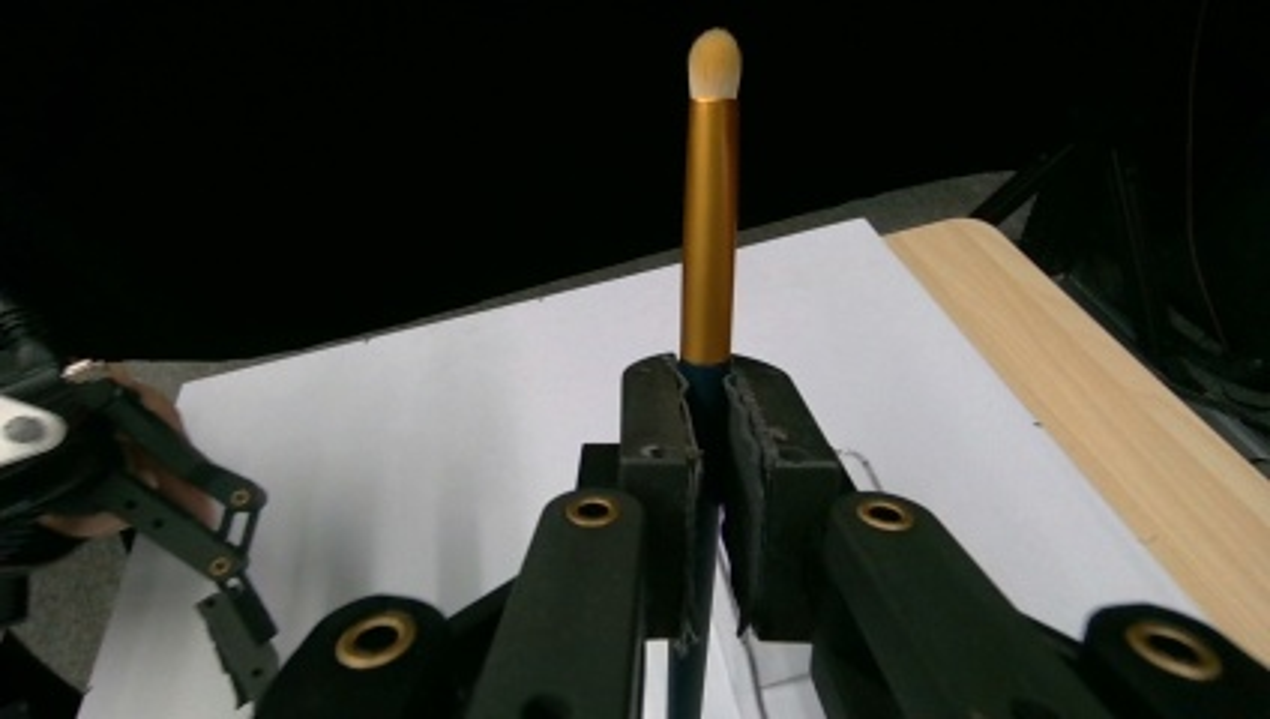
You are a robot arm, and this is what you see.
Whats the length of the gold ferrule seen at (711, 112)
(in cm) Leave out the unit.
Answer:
3.6
